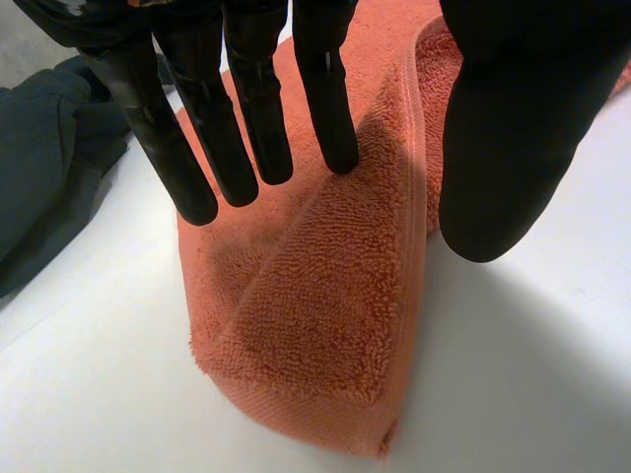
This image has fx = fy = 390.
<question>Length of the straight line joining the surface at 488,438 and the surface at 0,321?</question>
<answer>Approximately 0.330 m</answer>
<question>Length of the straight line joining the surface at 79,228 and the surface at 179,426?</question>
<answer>Approximately 0.223 m</answer>
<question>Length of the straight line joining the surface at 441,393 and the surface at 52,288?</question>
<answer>Approximately 0.276 m</answer>
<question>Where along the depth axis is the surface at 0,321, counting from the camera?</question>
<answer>Approximately 0.284 m</answer>
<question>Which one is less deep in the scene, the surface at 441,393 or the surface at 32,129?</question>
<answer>The surface at 441,393</answer>
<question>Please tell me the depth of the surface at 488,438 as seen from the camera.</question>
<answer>Approximately 0.133 m</answer>
